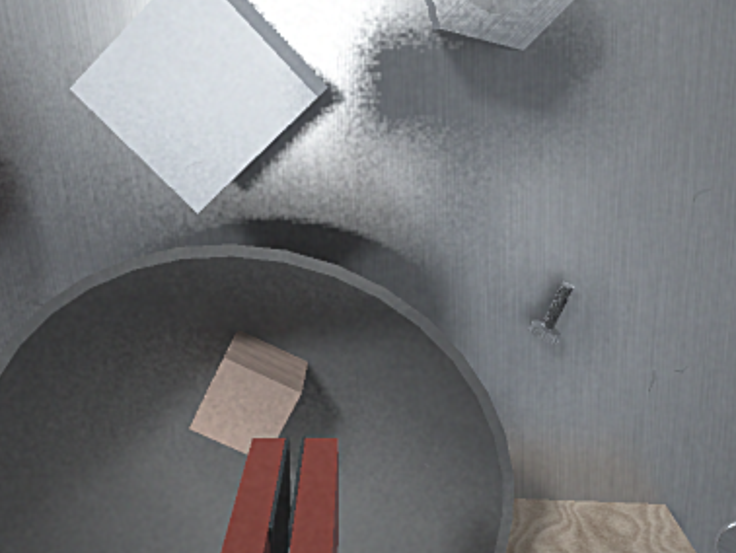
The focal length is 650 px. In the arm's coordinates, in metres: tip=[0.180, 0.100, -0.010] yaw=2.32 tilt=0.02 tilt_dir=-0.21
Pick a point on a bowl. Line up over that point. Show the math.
Bowl: at (160, 493)
Spot straight below the gripper: (328, 292)
Offset right in the picture ≈ -0.059 m
Offset up in the picture ≈ -0.076 m
Picture right, in the arm's axes = (cos(yaw), sin(yaw)) = (cos(2.32), sin(2.32)) = (-0.681, 0.732)
Picture up, in the arm's axes = (-sin(yaw), cos(yaw)) = (-0.732, -0.681)
Move = offset right · picture right + offset up · picture up = -0.059 · (-0.681, 0.732) + (-0.076) · (-0.732, -0.681) = (0.096, 0.009) m
Target = tip + move = (0.180, 0.100) + (0.096, 0.009) = (0.276, 0.109) m
Distance to move = √(0.096² + 0.009²) = 0.096 m
Lined up before the move (within 0.02 m)? 0.096 ≥ 0.02, so no
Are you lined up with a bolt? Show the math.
Bolt: at (552, 318)
Spot straight below the gripper: (328, 292)
Offset right in the picture ≈ 0.068 m
Offset up in the picture ≈ -0.013 m
Picture right, in the arm's axes = (cos(yaw), sin(yaw)) = (cos(2.32), sin(2.32)) = (-0.681, 0.732)
Picture up, in the arm's axes = (-sin(yaw), cos(yaw)) = (-0.732, -0.681)
Move = offset right · picture right + offset up · picture up = 0.068 · (-0.681, 0.732) + (-0.013) · (-0.732, -0.681) = (-0.037, 0.059) m
Target = tip + move = (0.180, 0.100) + (-0.037, 0.059) = (0.143, 0.159) m
Distance to move = √((-0.037)² + 0.059²) = 0.070 m
Lined up (within 0.02 m)? 0.070 ≥ 0.02, so no
